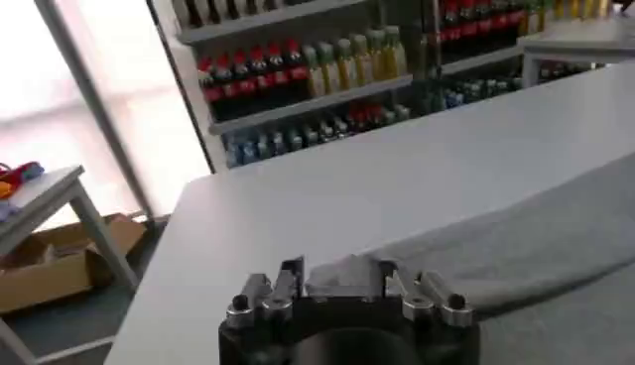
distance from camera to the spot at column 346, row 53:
52.6 inches
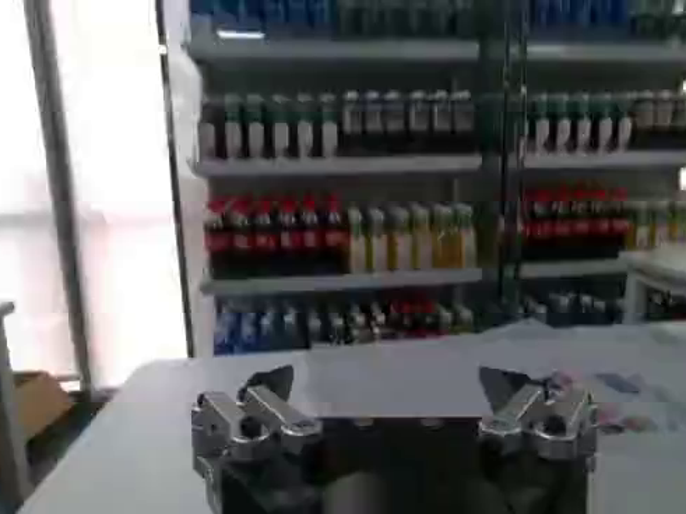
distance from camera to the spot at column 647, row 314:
59.0 inches
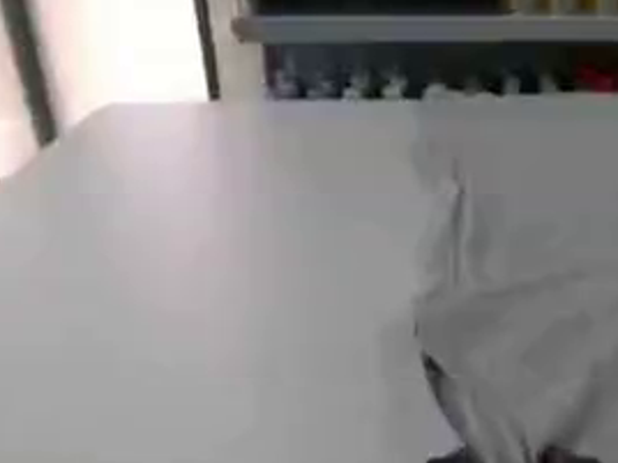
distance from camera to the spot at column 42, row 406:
9.8 inches
